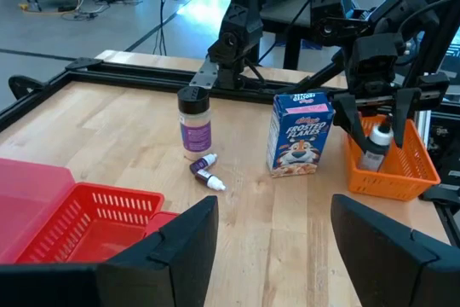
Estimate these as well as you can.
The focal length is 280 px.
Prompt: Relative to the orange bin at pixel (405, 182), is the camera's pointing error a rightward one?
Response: No.

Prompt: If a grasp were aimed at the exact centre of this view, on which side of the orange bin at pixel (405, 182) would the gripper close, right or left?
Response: Left.

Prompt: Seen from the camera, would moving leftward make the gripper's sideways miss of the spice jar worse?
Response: No.

